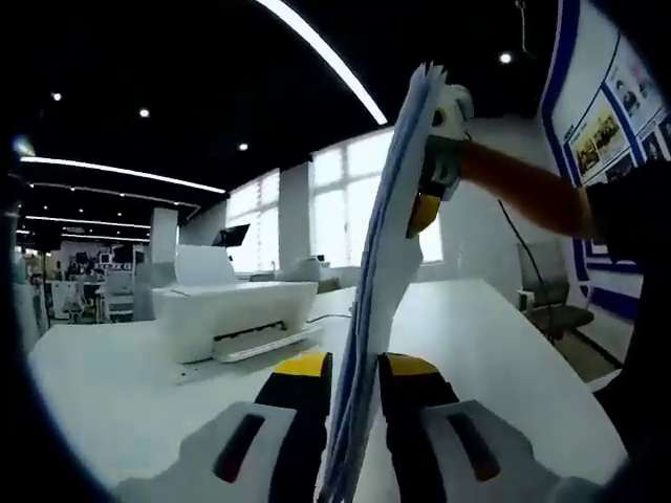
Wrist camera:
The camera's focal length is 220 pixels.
Query: Estimate how far from the lens the spot at pixel (x=310, y=177) is. I need it in m.
Result: 3.22 metres.
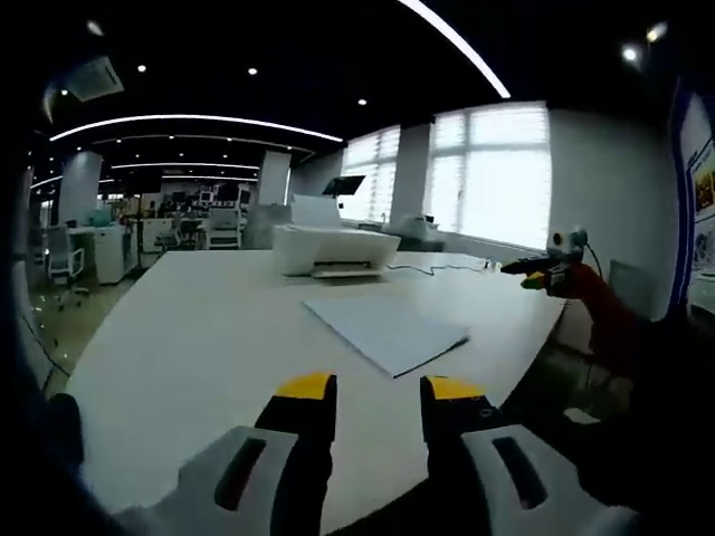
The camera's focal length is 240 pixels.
Query: Estimate how far from the lens the spot at pixel (x=339, y=429) is. I need it in m.
Result: 0.19 metres.
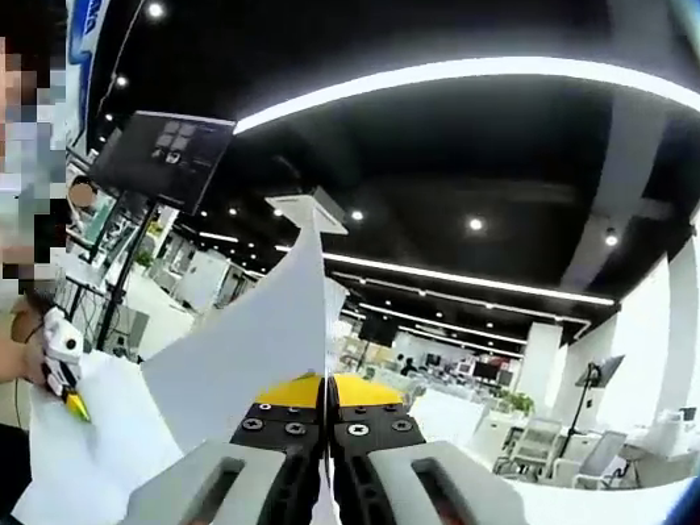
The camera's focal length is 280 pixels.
Query: Estimate how far from the lens the spot at pixel (x=423, y=269) is. I need it in m.
Result: 4.48 metres.
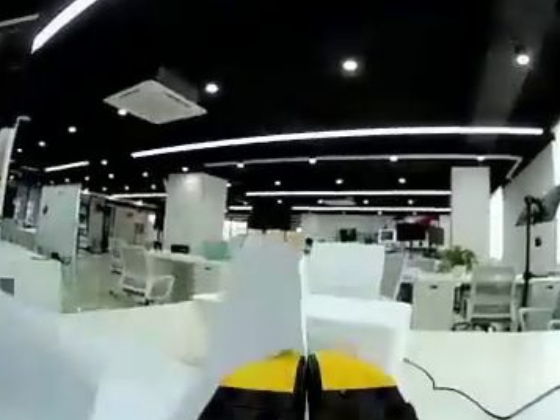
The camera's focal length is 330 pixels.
Query: Estimate how far from the lens the spot at pixel (x=127, y=405) is. I need it in m.
Result: 0.40 metres.
